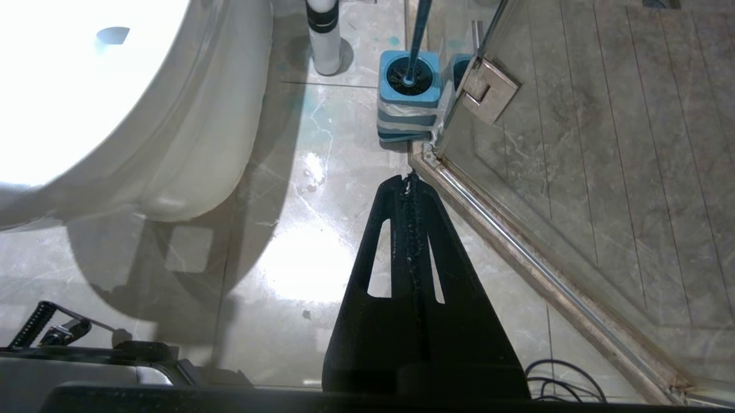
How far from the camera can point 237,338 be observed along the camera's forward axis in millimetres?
615

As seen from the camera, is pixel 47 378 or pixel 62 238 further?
pixel 62 238

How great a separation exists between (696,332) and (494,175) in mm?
338

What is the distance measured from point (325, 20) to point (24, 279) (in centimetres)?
69.6

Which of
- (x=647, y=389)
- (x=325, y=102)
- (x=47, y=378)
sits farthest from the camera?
(x=325, y=102)

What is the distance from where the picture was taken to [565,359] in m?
0.597

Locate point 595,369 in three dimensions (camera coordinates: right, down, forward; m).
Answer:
(0.371, 0.266, 0.590)

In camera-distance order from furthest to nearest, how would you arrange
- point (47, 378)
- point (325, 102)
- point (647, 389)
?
point (325, 102) > point (647, 389) > point (47, 378)

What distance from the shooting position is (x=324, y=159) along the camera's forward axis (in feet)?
2.352

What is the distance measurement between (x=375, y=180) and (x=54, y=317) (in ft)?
1.978

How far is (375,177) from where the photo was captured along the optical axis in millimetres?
701

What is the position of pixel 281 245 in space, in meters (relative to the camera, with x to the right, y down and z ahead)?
(-0.154, 0.071, 0.664)

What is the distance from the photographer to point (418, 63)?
0.574 metres

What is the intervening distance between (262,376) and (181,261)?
0.247 meters

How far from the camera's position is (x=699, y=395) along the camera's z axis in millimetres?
523

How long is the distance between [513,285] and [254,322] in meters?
0.450

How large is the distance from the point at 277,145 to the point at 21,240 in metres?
0.489

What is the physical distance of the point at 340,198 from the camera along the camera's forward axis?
2.270 feet

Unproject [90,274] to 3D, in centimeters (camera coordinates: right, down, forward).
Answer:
(-49.1, 12.2, 64.9)

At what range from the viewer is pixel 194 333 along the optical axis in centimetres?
61.8

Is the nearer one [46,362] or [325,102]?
[46,362]

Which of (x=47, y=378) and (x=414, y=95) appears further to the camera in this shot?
(x=414, y=95)

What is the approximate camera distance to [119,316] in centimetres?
62.7
